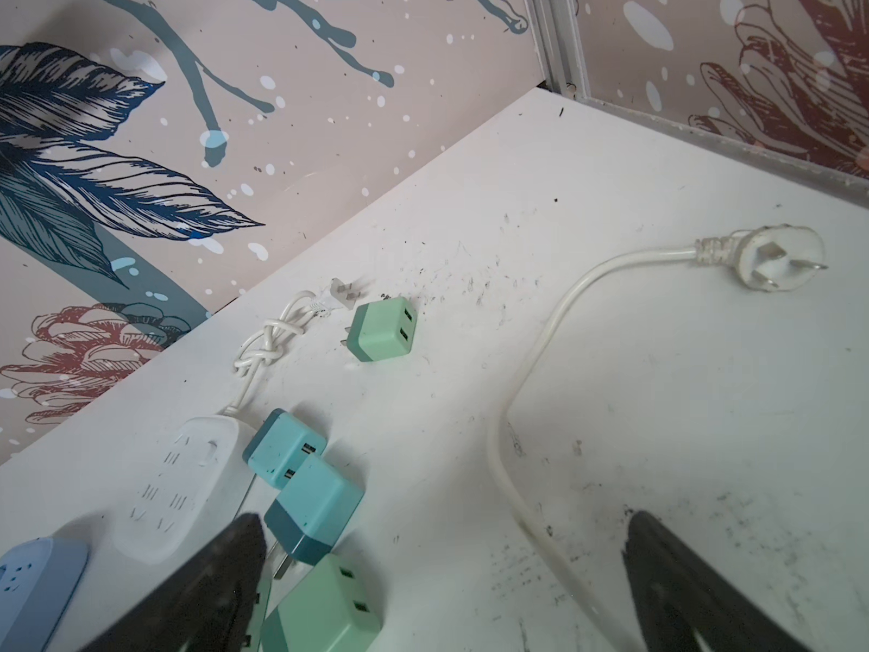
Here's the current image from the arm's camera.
Q1. Suppose the arm on whichever side of the frame is closer handles the white power strip seen at (198, 481). Is that the right-side arm?
A1. no

Q2. In pixel coordinates, is x of the green plug seen at (386, 320) minus x of the white power strip seen at (198, 481) positive or negative?
A2. positive

